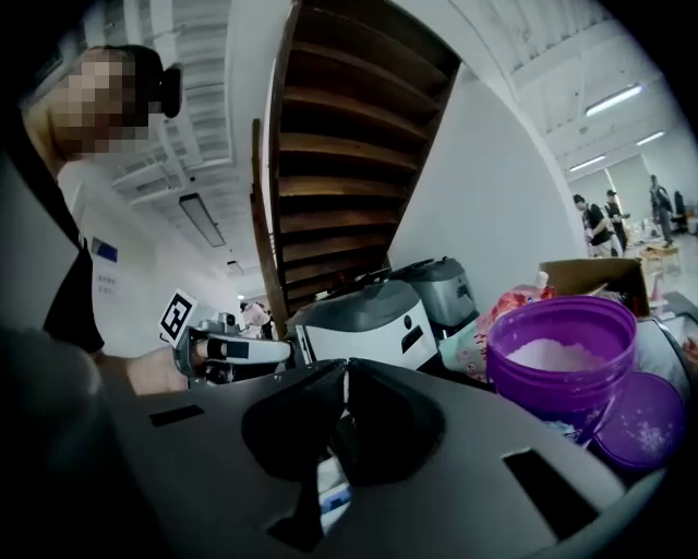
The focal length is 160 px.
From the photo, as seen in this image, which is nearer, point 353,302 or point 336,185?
point 353,302

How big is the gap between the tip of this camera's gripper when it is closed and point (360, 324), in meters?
0.410

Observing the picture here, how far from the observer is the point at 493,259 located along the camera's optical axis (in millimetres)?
1002

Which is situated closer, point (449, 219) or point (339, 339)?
point (339, 339)

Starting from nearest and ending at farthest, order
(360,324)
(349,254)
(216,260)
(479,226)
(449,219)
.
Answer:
(360,324) → (479,226) → (449,219) → (349,254) → (216,260)

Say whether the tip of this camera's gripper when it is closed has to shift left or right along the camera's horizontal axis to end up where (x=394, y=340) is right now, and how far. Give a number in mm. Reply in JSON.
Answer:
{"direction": "right", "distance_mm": 167}

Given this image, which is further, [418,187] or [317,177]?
[418,187]

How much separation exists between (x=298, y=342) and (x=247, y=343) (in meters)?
0.610

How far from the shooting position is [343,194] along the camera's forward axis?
3.771 ft

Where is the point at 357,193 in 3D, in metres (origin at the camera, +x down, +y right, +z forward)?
(-0.664, 0.078, 1.197)

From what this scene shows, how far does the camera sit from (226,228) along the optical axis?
235.7 cm

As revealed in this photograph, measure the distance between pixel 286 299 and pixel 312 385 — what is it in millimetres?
1747

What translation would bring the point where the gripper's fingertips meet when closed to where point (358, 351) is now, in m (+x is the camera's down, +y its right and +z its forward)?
(0.176, 0.042, 0.391)

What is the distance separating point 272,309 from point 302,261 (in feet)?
1.777

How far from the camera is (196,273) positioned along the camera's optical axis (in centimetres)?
235.4

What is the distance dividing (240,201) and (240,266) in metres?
2.725

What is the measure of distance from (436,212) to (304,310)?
1.357 m

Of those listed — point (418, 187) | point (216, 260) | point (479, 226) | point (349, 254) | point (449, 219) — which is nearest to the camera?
point (479, 226)

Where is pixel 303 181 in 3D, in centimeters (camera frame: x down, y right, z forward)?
(-66.4, -29.6, 100.9)

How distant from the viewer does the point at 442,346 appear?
0.341 m

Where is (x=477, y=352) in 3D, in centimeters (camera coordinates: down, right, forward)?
(14.4, 25.5, 25.7)

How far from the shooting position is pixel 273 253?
153.7cm

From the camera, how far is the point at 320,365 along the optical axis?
95mm

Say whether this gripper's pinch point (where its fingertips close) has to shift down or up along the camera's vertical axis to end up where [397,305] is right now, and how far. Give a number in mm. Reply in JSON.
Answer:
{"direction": "down", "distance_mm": 43}

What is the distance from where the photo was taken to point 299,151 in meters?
0.794

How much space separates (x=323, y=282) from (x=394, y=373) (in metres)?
1.861

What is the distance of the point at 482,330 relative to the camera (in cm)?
26.3
